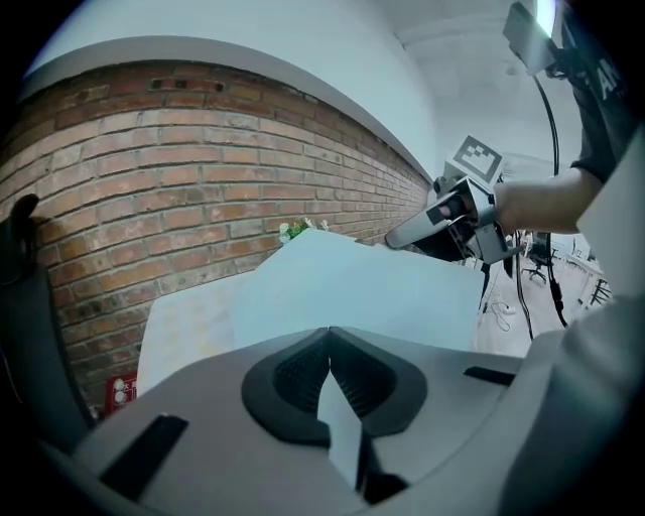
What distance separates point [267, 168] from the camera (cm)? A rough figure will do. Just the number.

46

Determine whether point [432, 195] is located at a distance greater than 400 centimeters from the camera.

no

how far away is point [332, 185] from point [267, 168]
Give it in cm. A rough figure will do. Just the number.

32

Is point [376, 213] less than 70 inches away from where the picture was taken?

yes

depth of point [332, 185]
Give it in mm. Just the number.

679

